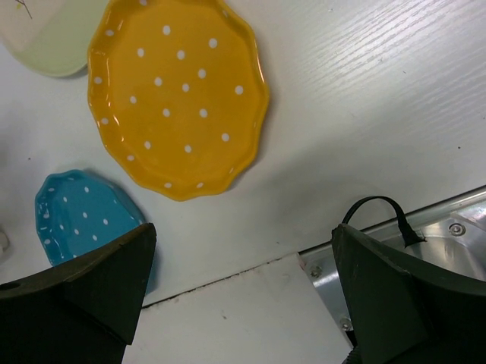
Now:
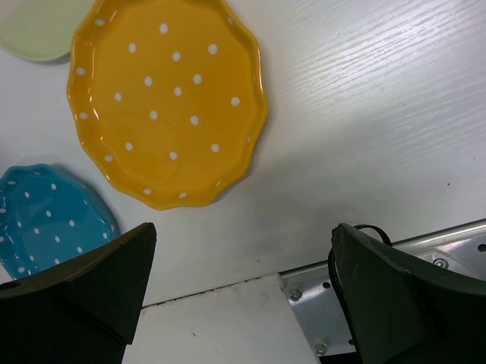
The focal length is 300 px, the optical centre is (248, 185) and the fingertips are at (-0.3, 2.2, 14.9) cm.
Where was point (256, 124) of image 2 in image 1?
[260, 110]
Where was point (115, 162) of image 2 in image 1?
[137, 161]
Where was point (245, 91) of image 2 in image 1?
[247, 79]
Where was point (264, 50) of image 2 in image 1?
[260, 37]
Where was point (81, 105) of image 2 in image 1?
[102, 111]
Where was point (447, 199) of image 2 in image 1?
[460, 163]
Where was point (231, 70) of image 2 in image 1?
[231, 61]
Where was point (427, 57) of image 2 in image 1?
[423, 20]
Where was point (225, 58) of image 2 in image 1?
[225, 50]
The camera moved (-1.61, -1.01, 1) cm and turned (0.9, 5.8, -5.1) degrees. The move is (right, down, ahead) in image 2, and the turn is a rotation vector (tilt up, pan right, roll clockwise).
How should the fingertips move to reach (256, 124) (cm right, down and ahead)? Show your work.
Match in image 1: (260, 110)
Lens distortion: small
With the camera's turn undone = (260, 110) rotated by (-0.9, -5.8, 5.1) degrees = (236, 115)
Shift in x = 236 − 256 = -20 px
Pixels from centre = 236 − 248 = -12 px
Depth = (focal length × move right − pixels from centre × move ahead) / shift = (300 × (-1.61) − (-12) × 1) / (-20) = (-483 − (-12)) / (-20) = -471 / (-20) = 23.6 cm
Right of the camera = (x − centre x) × depth / focal length = (256 − 248) × 23.6 / 300 = 0.6 cm
Down from the camera = (y − centre y) × depth / focal length = (124 − 185) × 23.6 / 300 = -4.8 cm
From the fingertips = (right, down, depth) − fingertips = (0.6, -4.8, 23.6) − (-0.3, 2.2, 14.9) = (0.9, -7.0, 8.7) cm
Between the fingers? no
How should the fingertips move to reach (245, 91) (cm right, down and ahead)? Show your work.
Match in image 1: (247, 79)
Lens distortion: small
With the camera's turn undone = (247, 79) rotated by (-0.9, -5.8, 5.1) degrees = (226, 83)
Shift in x = 226 − 245 = -19 px
Pixels from centre = 226 − 248 = -22 px
Depth = (focal length × move right − pixels from centre × move ahead) / shift = (300 × (-1.61) − (-22) × 1) / (-19) = (-483 − (-22)) / (-19) = -461 / (-19) = 24.3 cm
Right of the camera = (x − centre x) × depth / focal length = (245 − 248) × 24.3 / 300 = -0.2 cm
Down from the camera = (y − centre y) × depth / focal length = (91 − 185) × 24.3 / 300 = -7.6 cm
From the fingertips = (right, down, depth) − fingertips = (-0.2, -7.6, 24.3) − (-0.3, 2.2, 14.9) = (0.1, -9.8, 9.4) cm
Between the fingers? no
